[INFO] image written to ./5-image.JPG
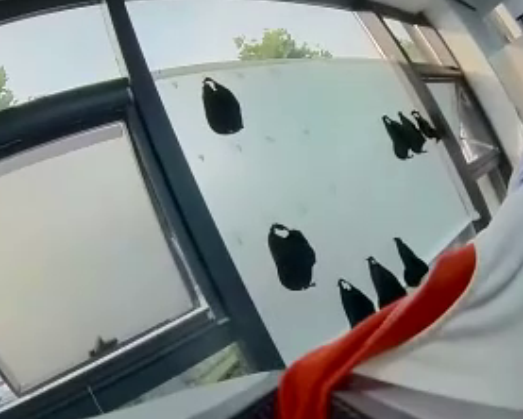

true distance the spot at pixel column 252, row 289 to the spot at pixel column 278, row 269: 12.4cm
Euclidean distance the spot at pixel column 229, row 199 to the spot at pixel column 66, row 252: 56.2cm
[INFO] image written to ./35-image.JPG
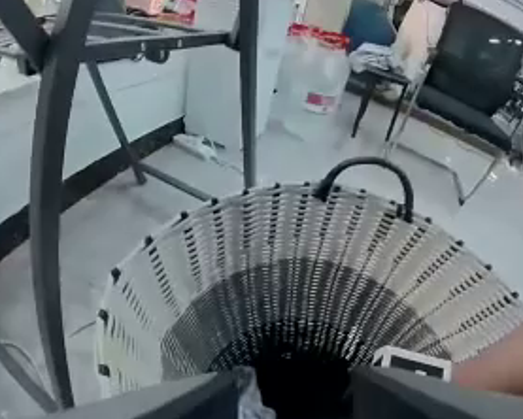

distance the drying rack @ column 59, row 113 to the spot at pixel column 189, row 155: 99.4cm
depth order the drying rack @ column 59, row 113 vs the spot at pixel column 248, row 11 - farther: The spot at pixel column 248, row 11
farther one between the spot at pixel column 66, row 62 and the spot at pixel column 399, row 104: The spot at pixel column 399, row 104
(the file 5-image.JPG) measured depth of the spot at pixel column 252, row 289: 94.2cm
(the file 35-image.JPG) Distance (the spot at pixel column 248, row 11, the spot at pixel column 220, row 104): 82.0cm
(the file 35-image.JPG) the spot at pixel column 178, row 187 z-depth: 81.7cm
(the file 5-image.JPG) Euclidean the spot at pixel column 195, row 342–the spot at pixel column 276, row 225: 49.9cm
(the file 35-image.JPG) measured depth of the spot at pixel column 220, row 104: 112.0cm
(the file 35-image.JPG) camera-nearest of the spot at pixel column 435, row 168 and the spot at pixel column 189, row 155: The spot at pixel column 189, row 155
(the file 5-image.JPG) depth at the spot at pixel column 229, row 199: 101.4cm
